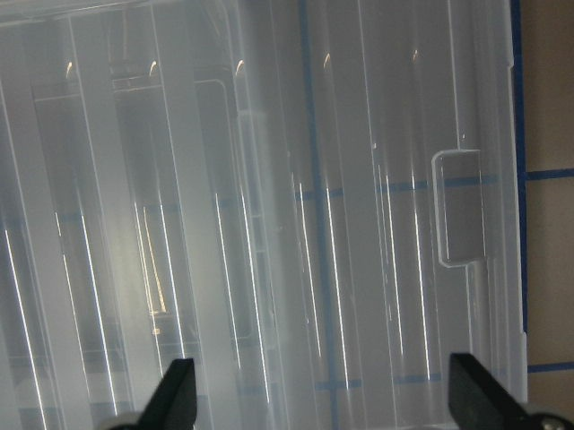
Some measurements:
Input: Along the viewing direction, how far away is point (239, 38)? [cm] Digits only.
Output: 46.8
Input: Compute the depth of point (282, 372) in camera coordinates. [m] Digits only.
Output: 0.519
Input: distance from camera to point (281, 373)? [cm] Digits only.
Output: 51.9
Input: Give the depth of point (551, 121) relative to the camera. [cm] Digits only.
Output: 47.7
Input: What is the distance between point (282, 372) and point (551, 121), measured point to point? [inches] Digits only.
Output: 17.2
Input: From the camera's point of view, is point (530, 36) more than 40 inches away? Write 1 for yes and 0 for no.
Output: 0
